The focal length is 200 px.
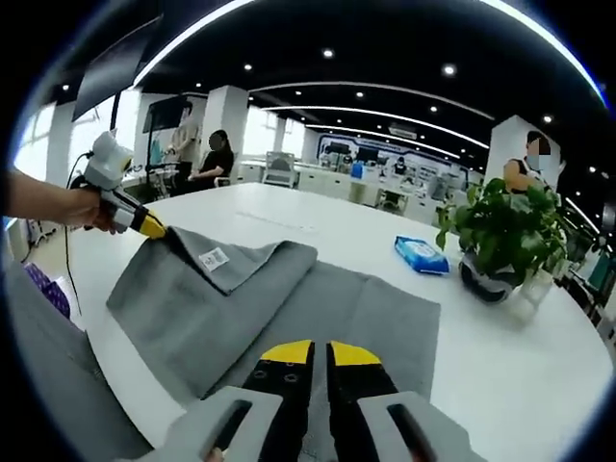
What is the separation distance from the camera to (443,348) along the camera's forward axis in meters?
0.232

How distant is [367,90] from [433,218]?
2991 millimetres

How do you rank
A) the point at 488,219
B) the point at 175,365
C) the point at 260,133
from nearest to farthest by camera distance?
1. the point at 175,365
2. the point at 488,219
3. the point at 260,133

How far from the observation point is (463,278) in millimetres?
416

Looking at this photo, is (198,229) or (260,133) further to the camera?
(260,133)

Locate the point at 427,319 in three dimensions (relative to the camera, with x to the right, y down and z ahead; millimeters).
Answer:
(187, 124, 293)

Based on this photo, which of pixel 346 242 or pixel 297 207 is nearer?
pixel 346 242

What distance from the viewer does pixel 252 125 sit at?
4297mm

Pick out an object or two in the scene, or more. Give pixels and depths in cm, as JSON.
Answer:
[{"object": "plant", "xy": [492, 236], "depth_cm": 32.2}, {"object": "wipes pack", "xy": [421, 256], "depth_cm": 46.0}]

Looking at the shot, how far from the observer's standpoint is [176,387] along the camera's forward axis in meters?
0.129

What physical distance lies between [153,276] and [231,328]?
143 millimetres

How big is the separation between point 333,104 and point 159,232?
214.29 inches

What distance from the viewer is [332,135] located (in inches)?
221.45

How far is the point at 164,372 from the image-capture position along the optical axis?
137mm

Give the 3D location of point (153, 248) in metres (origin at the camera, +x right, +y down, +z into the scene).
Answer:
(-0.253, 0.004, 0.239)

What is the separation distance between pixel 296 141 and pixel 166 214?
227.12 inches

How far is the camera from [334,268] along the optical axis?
0.412 m

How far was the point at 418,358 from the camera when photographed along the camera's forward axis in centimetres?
21.7
